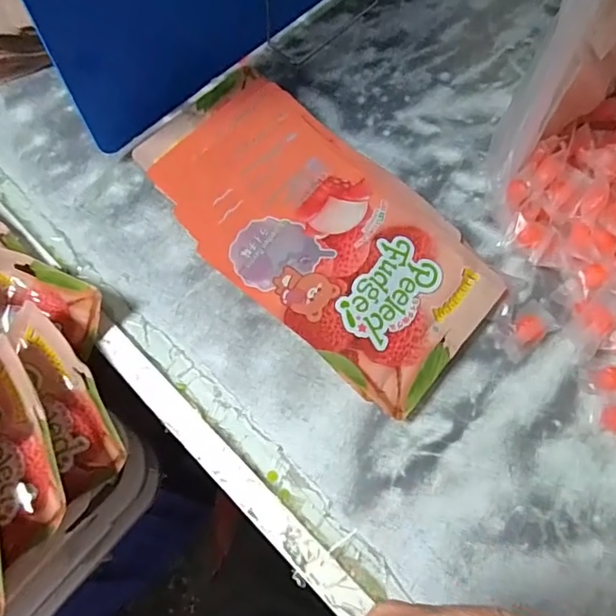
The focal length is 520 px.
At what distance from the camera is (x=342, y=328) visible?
16.46 inches

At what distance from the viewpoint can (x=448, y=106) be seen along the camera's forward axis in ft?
1.847

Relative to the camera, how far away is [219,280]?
482 mm

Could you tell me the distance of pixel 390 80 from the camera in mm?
580

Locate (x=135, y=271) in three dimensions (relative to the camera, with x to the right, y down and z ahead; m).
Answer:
(-0.160, -0.034, 0.487)

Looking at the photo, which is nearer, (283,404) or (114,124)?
(283,404)

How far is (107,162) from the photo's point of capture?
0.546m

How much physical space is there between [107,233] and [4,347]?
0.143 meters

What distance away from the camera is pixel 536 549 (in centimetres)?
38.6

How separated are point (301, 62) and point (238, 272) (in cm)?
29.5

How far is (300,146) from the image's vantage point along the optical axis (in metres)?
0.490

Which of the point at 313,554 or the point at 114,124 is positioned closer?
the point at 313,554

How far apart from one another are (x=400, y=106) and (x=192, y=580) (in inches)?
34.74

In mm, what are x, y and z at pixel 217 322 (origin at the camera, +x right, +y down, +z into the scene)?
(-80, 12, 464)

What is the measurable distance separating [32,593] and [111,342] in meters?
0.225

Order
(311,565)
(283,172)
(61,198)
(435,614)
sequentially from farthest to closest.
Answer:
(61,198)
(283,172)
(311,565)
(435,614)

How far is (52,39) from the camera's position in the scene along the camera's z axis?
409 millimetres

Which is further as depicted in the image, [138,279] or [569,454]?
[138,279]

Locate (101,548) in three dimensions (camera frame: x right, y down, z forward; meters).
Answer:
(-0.205, 0.239, 0.521)

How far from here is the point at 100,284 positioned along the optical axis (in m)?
0.483

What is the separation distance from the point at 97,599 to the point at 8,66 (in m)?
0.784

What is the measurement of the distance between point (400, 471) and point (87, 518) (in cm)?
29.1

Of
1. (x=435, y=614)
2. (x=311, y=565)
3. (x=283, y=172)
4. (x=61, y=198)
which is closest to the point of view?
(x=435, y=614)
